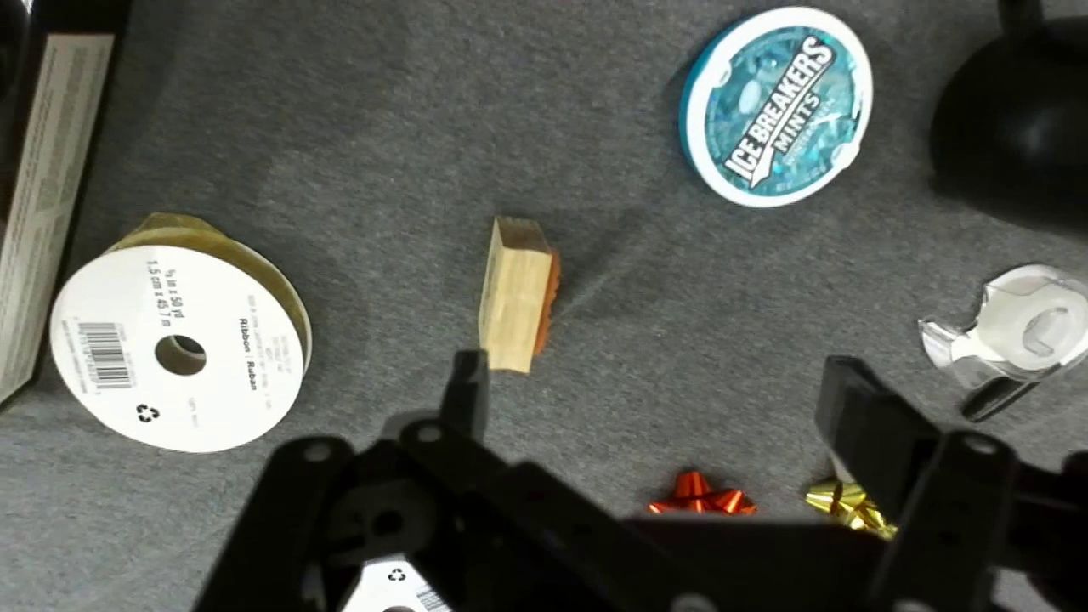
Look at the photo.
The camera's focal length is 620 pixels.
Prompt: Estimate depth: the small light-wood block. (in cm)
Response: 23.8 centimetres

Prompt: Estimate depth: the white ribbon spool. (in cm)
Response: 27.2 centimetres

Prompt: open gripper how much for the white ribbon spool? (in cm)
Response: 10.3 centimetres

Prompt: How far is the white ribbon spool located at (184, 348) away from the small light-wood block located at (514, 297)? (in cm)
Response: 15.1 centimetres

